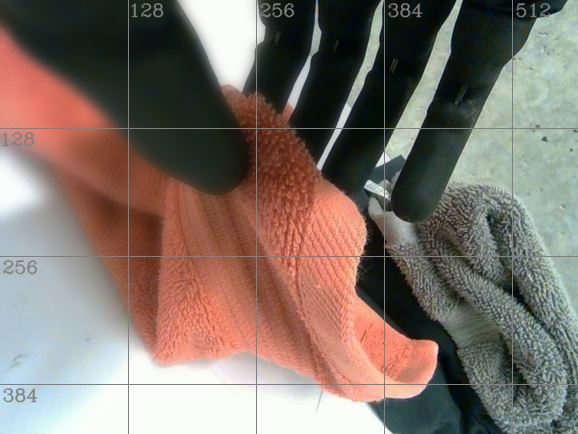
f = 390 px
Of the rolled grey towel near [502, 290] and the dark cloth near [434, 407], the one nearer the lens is the rolled grey towel.
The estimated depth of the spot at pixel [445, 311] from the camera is 23 cm.
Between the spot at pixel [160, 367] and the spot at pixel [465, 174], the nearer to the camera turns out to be the spot at pixel [160, 367].
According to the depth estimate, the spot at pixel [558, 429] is 22 cm from the camera.
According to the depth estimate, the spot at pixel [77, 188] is 16 cm from the camera.
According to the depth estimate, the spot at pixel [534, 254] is 20 cm from the camera.
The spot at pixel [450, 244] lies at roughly 21 cm from the camera.
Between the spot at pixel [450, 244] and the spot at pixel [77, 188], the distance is 19 cm.
